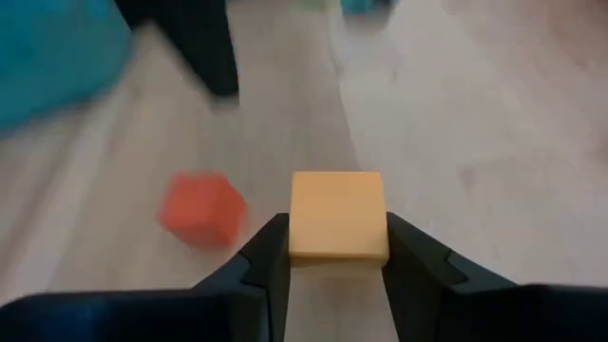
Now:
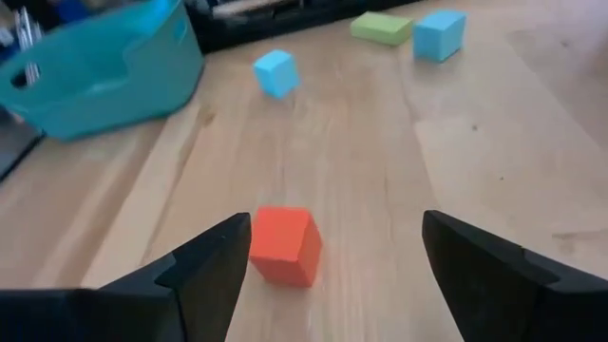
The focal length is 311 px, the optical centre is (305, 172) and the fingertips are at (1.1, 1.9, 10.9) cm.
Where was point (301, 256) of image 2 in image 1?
[216, 218]
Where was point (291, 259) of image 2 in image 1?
[206, 222]
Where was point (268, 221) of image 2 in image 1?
[183, 191]
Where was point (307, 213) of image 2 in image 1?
[222, 179]
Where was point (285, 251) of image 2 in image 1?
[200, 216]
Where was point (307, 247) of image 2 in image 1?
[222, 210]
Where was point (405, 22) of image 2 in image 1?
out of view
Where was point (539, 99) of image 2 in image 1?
[456, 42]
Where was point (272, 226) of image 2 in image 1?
[187, 195]
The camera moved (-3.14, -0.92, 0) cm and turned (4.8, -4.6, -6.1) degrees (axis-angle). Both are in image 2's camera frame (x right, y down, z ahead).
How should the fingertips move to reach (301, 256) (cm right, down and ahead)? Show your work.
Same point in image 1: (216, 218)
Lens distortion: small
With the camera's turn undone = (216, 218) rotated by (-4.8, 4.6, 6.1) degrees = (236, 235)
Shift in x = 236 − 301 = -65 px
Pixels from centre = 236 − 305 = -69 px
Depth = (focal length × move right − pixels from centre × move ahead) ÷ shift = (311 × (-3.14) − (-69) × 0) ÷ (-65) = (-976.54 − 0) ÷ (-65) = -976.54 ÷ (-65) = 15.0 cm
Right of the camera = (x − centre x) × depth ÷ focal length = (301 − 305) × 15.0 ÷ 311 = -0.2 cm
Down from the camera = (y − centre y) × depth ÷ focal length = (256 − 172) × 15.0 ÷ 311 = 4.1 cm
From the fingertips = (right, down, depth) − fingertips = (-0.2, 4.1, 15.0) − (1.1, 1.9, 10.9) = (-1.3, 2.2, 4.1) cm
Between the fingers? no
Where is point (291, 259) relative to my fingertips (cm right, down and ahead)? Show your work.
Same point in image 1: (206, 222)
Lens distortion: small
With the camera's turn undone = (206, 222) rotated by (-4.8, 4.6, 6.1) degrees = (225, 238)
Shift in x = 225 − 291 = -66 px
Pixels from centre = 225 − 305 = -80 px
Depth = (focal length × move right − pixels from centre × move ahead) ÷ shift = (311 × (-3.14) − (-80) × 0) ÷ (-66) = (-976.54 − 0) ÷ (-66) = -976.54 ÷ (-66) = 14.8 cm
Right of the camera = (x − centre x) × depth ÷ focal length = (291 − 305) × 14.8 ÷ 311 = -0.7 cm
Down from the camera = (y − centre y) × depth ÷ focal length = (259 − 172) × 14.8 ÷ 311 = 4.1 cm
From the fingertips = (right, down, depth) − fingertips = (-0.7, 4.1, 14.8) − (1.1, 1.9, 10.9) = (-1.8, 2.2, 3.9) cm
Between the fingers? no
